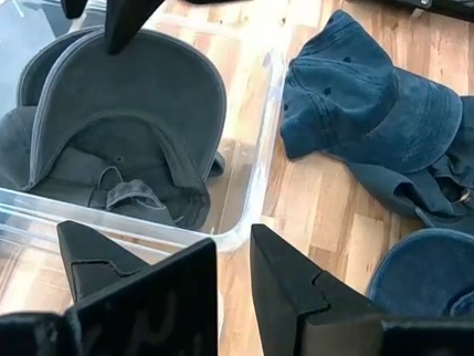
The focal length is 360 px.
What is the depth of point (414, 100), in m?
0.418
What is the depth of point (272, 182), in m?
0.425
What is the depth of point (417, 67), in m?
0.507
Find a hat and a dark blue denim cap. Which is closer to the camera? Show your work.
Hat: at (431, 148), depth: about 40.8 cm
Dark blue denim cap: at (449, 274), depth: about 37.0 cm
Compare the depths: 37.0 < 40.8
Answer: dark blue denim cap
